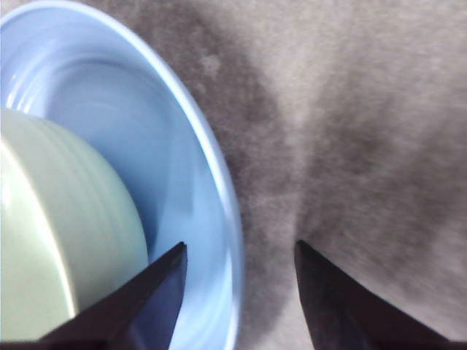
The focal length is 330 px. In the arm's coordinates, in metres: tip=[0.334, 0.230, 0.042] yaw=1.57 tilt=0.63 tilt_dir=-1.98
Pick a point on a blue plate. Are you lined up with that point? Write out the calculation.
Blue plate: pixel (76, 69)
Where the gripper would land if it went straight down: (242, 252)
Offset right in the picture ≈ -0.091 m
Offset up in the picture ≈ 0.073 m
Picture right, in the arm's axes = (cos(yaw), sin(yaw)) = (cos(1.57), sin(1.57)) = (0.001, 1.000)
Picture up, in the arm's axes = (-sin(yaw), cos(yaw)) = (-1.000, 0.001)
Move = offset right × picture right + offset up × picture up = -0.091 × (0.001, 1.000) + 0.073 × (-1.000, 0.001) = (-0.073, -0.091) m
New position = tip + move = (0.334, 0.230) + (-0.073, -0.091) = (0.261, 0.139) m
Length of the move = √((-0.073)² + (-0.091)²) = 0.117 m
Lined up (within 0.02 m)? 0.117 ≥ 0.02, so no
